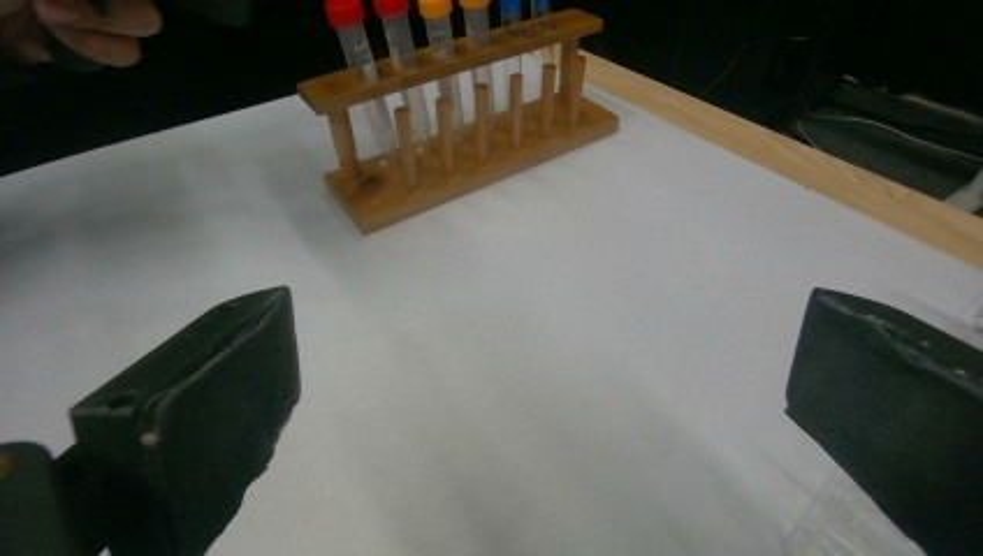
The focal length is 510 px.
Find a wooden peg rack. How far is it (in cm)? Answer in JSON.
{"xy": [388, 188], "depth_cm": 36.0}
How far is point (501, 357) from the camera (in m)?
0.272
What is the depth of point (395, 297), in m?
0.305
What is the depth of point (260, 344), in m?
0.075
